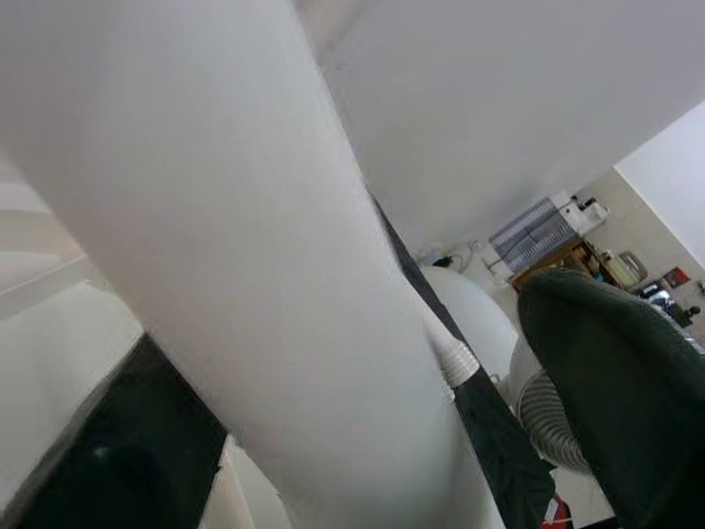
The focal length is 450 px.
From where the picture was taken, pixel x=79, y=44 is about 4.8 cm away.
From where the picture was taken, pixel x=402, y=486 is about 6.4 cm away.
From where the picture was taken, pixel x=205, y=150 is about 5.4 cm away.
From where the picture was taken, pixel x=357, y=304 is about 5.7 cm away.
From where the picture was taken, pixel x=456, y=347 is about 7.2 cm away.
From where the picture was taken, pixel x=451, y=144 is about 86.9 cm away.
